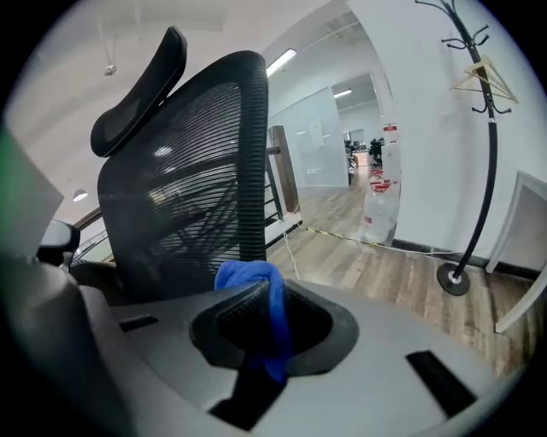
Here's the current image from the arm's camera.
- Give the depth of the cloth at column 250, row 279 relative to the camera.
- about 10.3 centimetres
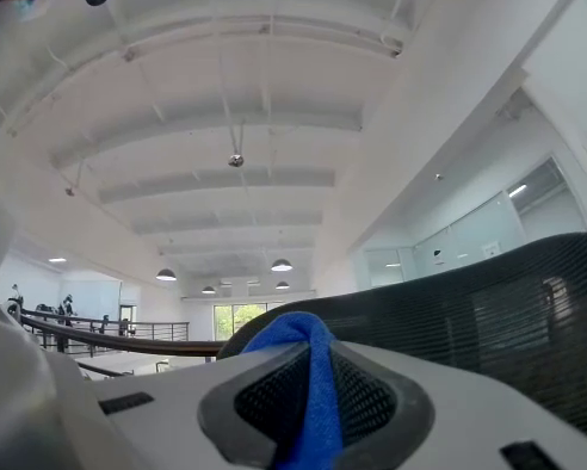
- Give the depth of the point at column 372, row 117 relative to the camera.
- about 209.2 centimetres
